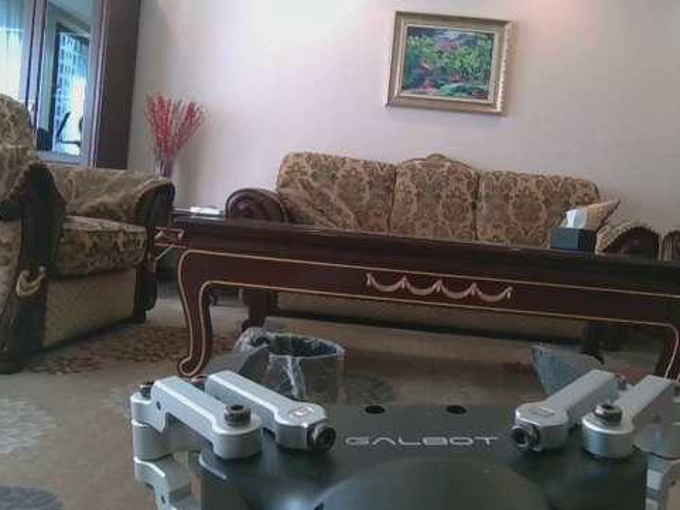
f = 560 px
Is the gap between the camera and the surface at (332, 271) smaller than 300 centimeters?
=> yes
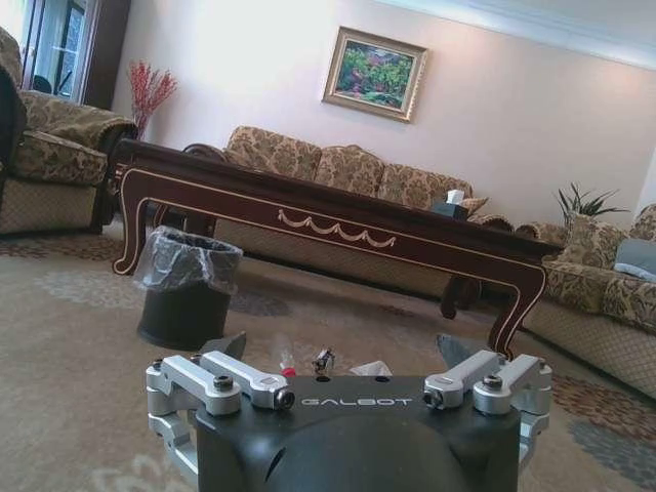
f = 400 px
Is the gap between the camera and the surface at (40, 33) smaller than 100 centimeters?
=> no
